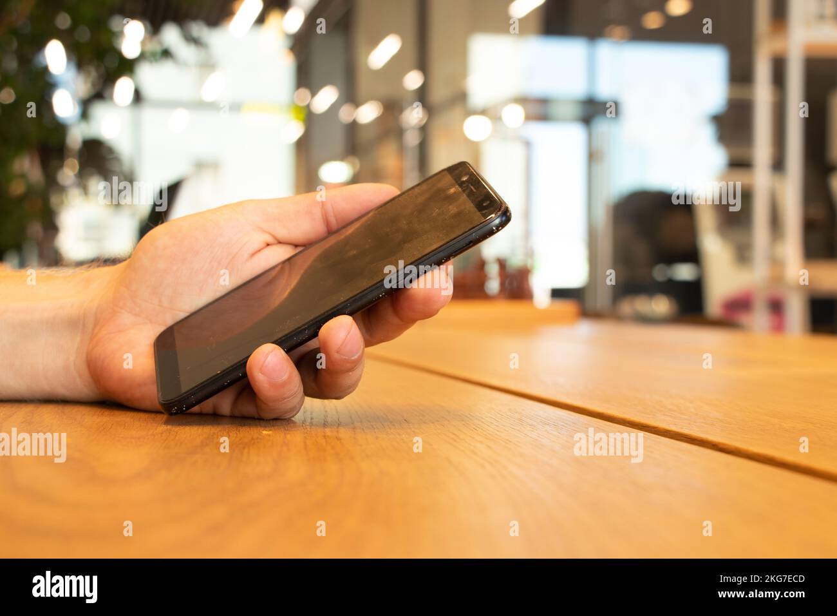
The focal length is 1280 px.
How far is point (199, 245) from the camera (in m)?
0.495
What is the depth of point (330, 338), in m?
0.439
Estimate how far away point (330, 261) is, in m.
0.461
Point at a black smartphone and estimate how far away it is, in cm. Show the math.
Pixel: (325, 283)
Endpoints: (156, 379), (490, 188)
Size in pixels = √((490 - 156)² + (379 - 188)²) = 385 px
Actual size ≈ 13.6 cm
Distance from the camera = focal length · actual size / size in pixels = 1280 · 13.6 / 385 = 45.2 cm
